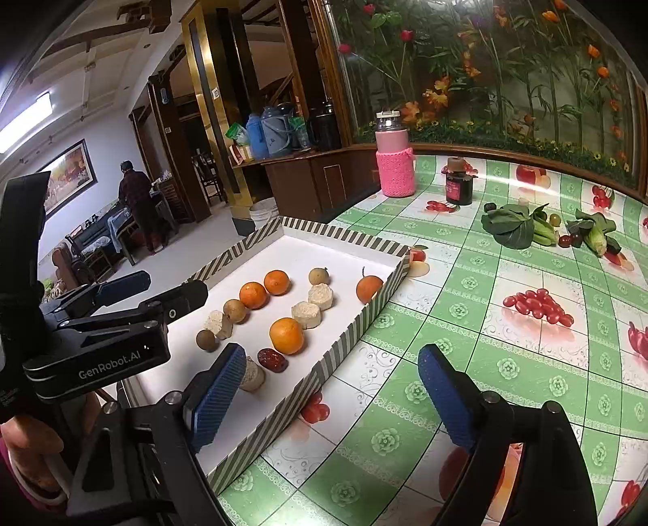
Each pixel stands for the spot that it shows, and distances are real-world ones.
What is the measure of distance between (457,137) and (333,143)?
2.402 ft

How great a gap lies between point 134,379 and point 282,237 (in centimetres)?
31.7

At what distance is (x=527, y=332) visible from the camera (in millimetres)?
190

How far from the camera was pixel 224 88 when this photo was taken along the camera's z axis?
1.484 metres

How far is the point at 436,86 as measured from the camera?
0.893 metres

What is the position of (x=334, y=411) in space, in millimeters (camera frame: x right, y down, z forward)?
(3, 107, 181)

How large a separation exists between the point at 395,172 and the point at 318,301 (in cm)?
35.2

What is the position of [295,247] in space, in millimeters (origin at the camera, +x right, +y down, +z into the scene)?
(-54, -48, 383)

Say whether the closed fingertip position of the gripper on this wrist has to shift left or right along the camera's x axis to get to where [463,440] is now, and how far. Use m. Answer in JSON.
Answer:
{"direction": "right", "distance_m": 0.043}

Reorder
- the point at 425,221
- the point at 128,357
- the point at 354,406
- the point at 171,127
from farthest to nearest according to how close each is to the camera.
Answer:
the point at 171,127
the point at 425,221
the point at 354,406
the point at 128,357

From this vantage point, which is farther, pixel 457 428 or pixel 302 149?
pixel 302 149

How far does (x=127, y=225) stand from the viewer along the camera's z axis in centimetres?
259.1

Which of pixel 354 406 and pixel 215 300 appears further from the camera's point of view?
pixel 215 300

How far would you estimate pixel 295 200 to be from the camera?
5.447 feet

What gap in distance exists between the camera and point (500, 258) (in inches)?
11.25

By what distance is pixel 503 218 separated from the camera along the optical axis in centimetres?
32.8

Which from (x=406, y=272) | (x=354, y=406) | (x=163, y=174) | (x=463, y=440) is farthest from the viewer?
(x=163, y=174)

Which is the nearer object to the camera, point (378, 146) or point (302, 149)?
point (378, 146)

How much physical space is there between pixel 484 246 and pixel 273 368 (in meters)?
0.322

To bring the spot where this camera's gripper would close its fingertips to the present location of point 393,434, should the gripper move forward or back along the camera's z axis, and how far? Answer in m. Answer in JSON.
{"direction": "forward", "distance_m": 0.025}

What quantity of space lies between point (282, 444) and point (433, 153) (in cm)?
133.2

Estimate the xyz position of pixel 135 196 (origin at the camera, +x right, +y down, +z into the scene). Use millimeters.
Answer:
(-2524, -1061, 2361)

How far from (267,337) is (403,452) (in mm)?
174

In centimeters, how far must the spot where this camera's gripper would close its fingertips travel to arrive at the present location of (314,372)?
6.3

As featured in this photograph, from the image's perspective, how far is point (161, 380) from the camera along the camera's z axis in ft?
0.715

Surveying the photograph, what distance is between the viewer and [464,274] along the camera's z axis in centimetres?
27.9

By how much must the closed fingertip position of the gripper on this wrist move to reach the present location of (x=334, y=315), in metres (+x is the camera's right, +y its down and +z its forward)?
(0.003, 0.003, 0.135)
